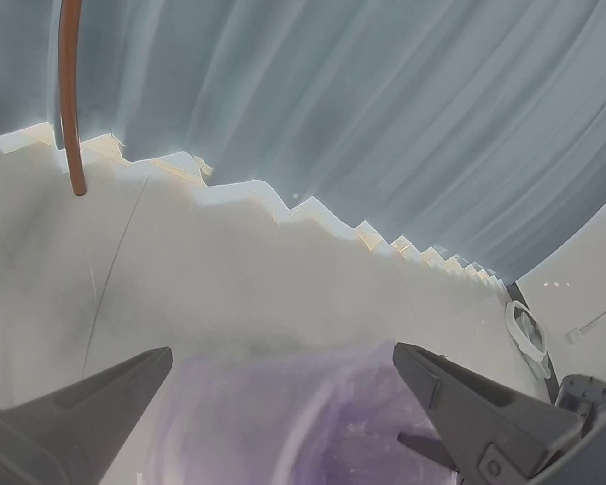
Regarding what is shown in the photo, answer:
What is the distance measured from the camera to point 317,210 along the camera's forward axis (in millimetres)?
764

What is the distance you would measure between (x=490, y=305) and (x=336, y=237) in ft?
3.73

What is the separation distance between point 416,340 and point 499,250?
830mm

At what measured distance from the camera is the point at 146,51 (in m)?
0.28

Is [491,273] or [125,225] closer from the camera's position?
[125,225]

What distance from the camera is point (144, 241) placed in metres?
0.40

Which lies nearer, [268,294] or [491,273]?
[268,294]

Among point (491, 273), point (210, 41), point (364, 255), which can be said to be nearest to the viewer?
point (210, 41)

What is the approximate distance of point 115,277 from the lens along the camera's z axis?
0.33 metres

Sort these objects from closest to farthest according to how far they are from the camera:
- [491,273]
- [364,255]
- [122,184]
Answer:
1. [122,184]
2. [364,255]
3. [491,273]

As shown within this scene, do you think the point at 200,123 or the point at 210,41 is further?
the point at 200,123

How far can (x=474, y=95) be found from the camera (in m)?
0.43

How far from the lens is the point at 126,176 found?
45.1cm

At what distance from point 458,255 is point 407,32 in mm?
1037

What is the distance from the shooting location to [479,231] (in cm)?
91.2

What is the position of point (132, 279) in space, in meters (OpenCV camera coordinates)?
(-0.287, 0.066, 0.345)

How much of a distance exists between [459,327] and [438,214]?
0.45 meters

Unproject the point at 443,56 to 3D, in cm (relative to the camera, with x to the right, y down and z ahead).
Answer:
(33.3, -41.8, 41.9)

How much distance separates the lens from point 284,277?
1.756 feet

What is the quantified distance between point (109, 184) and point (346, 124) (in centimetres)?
53.5

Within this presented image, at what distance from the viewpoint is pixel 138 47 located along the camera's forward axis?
277 millimetres

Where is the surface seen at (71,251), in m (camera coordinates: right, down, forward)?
(-0.393, 0.020, 0.299)

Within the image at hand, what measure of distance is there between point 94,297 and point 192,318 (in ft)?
0.55
